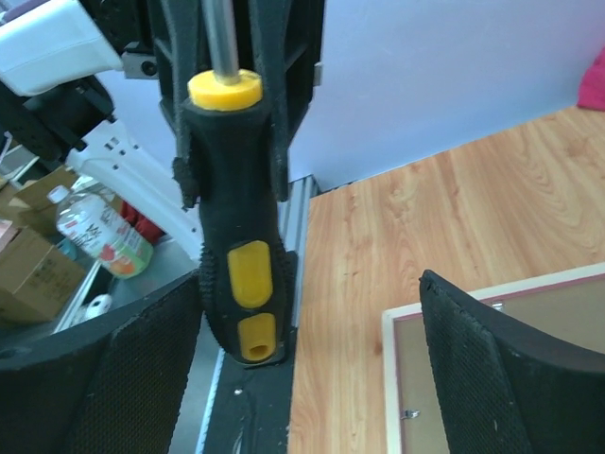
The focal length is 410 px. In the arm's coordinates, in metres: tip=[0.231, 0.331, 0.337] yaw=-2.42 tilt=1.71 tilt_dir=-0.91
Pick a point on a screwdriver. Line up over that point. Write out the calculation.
Screwdriver: pixel (244, 274)
Going straight down, the gripper lands at: (311, 278)
Offset right in the image ≈ -0.007 m
Offset up in the image ≈ -0.022 m
Image right, in the arm's axes = (cos(yaw), sin(yaw)) = (cos(-2.42), sin(-2.42)) = (-0.751, -0.661)
Image up, in the arm's axes = (-sin(yaw), cos(yaw)) = (0.661, -0.751)
Move = offset right · image right + offset up · image up = -0.007 · (-0.751, -0.661) + (-0.022) · (0.661, -0.751) = (-0.009, 0.021) m
Target = tip + move = (0.231, 0.331) + (-0.009, 0.021) = (0.222, 0.352) m
Distance to move = √((-0.009)² + 0.021²) = 0.023 m
Lined up before moving (within 0.02 m)? 0.023 ≥ 0.02, so no
